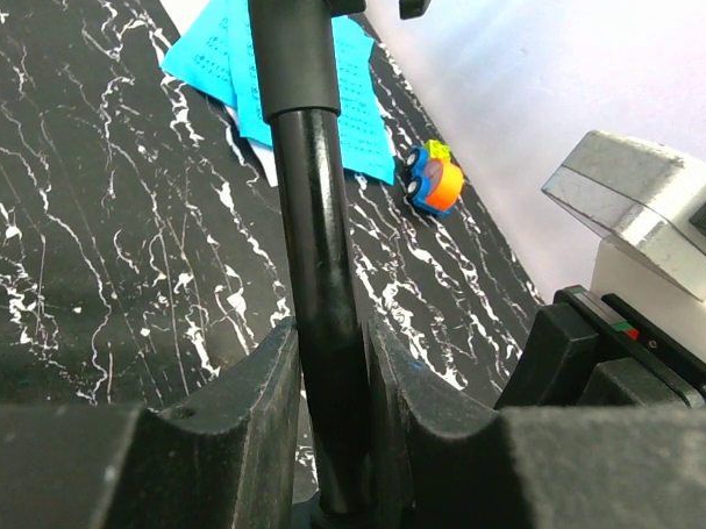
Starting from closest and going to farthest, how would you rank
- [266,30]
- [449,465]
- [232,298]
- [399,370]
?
[449,465] → [399,370] → [266,30] → [232,298]

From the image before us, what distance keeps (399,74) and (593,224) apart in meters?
0.648

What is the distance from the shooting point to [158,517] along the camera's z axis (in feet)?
0.131

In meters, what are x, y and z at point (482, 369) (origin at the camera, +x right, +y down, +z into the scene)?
(0.147, 0.120, 0.521)

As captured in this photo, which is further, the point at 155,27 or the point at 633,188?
the point at 155,27

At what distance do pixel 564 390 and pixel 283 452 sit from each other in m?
0.105

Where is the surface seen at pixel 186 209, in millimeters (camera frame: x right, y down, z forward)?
(-149, -49, 406)

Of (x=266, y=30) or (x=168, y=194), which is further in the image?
(x=168, y=194)

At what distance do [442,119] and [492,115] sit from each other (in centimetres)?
8.3

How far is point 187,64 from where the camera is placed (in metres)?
0.481

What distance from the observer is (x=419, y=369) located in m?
0.099

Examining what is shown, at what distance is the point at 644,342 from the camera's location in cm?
14.5

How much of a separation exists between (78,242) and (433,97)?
22.05 inches

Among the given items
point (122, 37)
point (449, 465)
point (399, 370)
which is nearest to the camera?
point (449, 465)

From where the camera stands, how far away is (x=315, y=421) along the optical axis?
128 millimetres

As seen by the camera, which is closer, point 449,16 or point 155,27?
point 155,27

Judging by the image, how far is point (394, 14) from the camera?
2.418 feet

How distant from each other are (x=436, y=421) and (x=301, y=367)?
0.219 ft

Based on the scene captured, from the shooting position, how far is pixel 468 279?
1.893 feet

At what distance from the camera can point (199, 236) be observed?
0.400 meters

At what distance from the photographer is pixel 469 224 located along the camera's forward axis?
0.632m

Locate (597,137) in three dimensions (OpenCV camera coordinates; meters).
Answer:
(0.069, -0.036, 0.129)

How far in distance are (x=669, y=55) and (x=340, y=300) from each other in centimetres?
56.6
